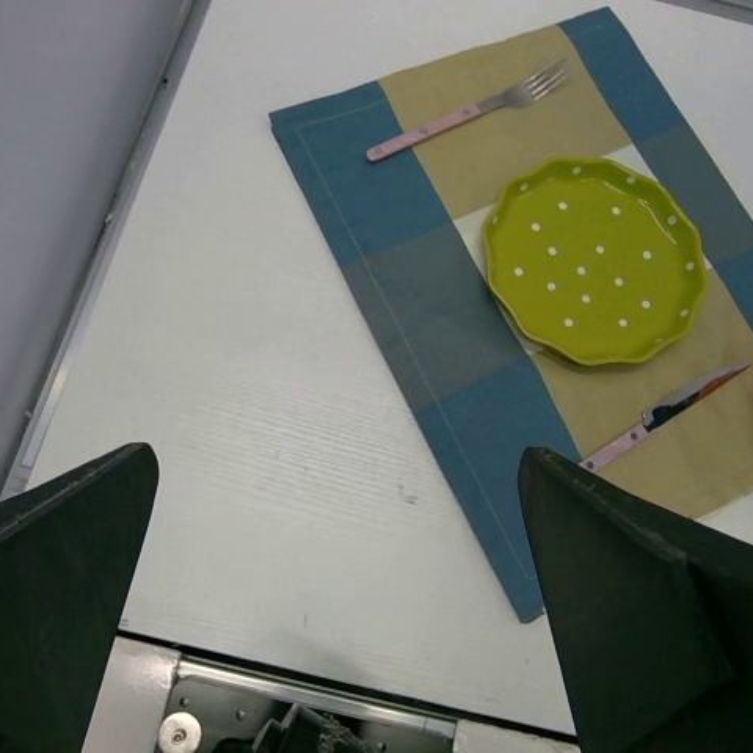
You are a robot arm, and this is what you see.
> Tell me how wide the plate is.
0.189m
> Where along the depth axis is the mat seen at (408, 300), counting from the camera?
0.512m
